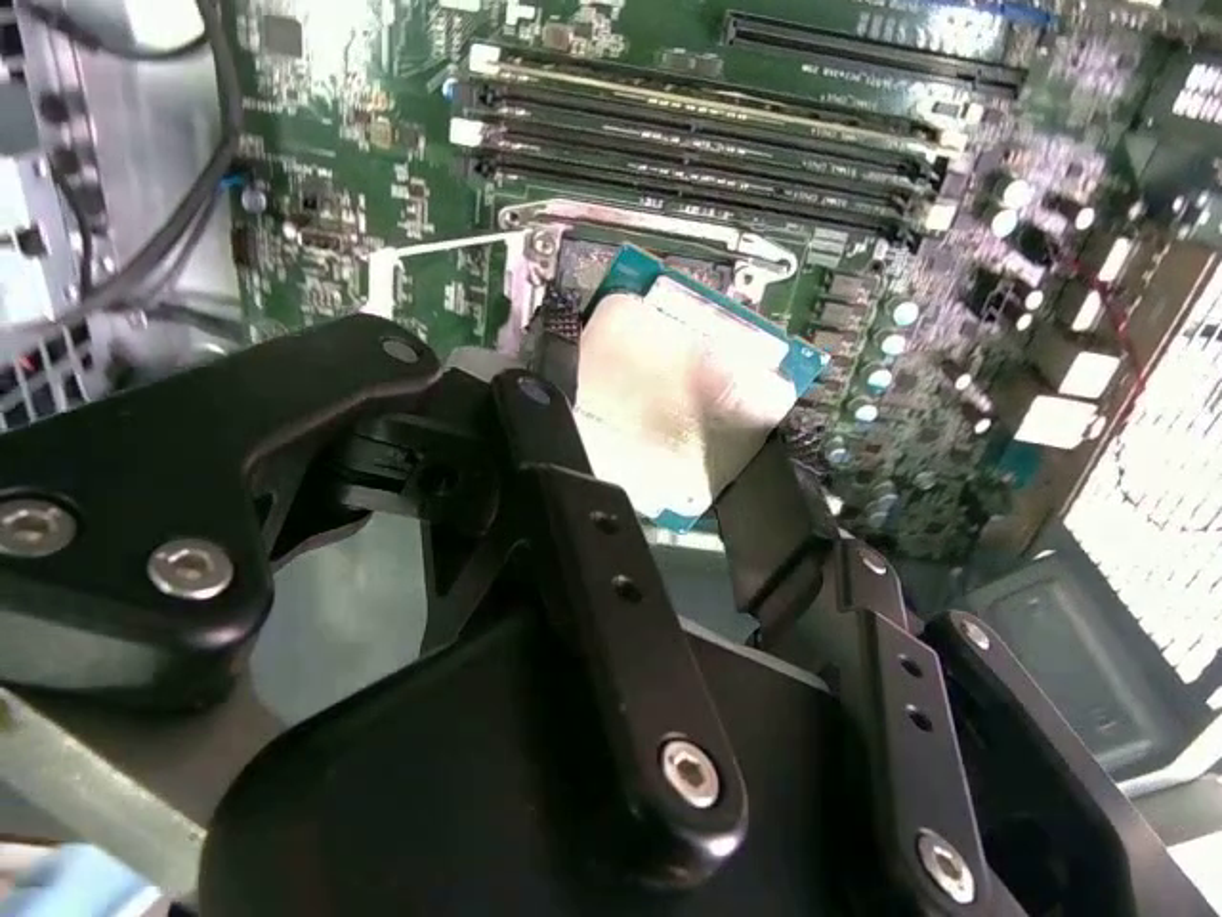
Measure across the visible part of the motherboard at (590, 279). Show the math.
Real size ≈ 31.0 cm
Edge pixels: (241, 279), (1150, 279)
Apparent size = 1150 - 241 = 909 px
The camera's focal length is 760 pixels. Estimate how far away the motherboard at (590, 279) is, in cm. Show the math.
Depth = focal length * real size / apparent size = 760 * 31.0 / 909 = 25.9 cm
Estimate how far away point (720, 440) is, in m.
0.152
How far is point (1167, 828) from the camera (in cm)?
19.3
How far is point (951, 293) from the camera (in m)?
0.265
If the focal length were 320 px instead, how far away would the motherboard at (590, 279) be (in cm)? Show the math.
Depth = focal length * real size / apparent size = 320 * 31.0 / 909 = 10.9 cm
